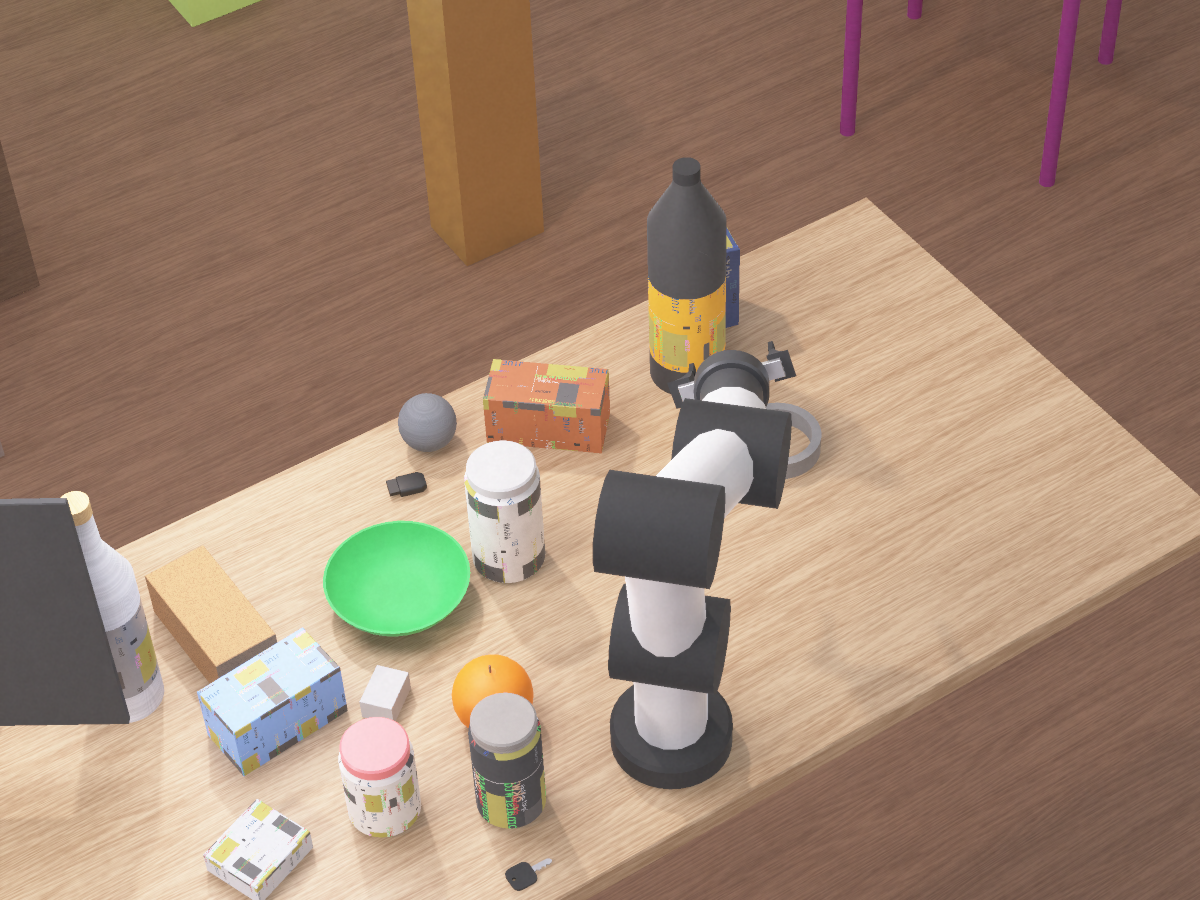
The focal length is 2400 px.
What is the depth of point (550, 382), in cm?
270.6
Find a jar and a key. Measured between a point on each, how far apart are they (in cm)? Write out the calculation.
Jar: pixel (379, 777), depth ≈ 230.7 cm
Key: pixel (524, 874), depth ≈ 234.5 cm
Difference in the image plane ≈ 17.0 cm
Depth difference = 234.5 - 230.7 = 3.8 cm
Straight-line distance = √(difference in the image plane² + depth difference²) = √(17.0² + 3.8²) = 17.4 cm
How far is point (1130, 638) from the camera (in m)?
3.61
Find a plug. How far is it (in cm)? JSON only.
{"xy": [407, 484], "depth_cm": 268.9}
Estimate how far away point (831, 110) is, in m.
4.47
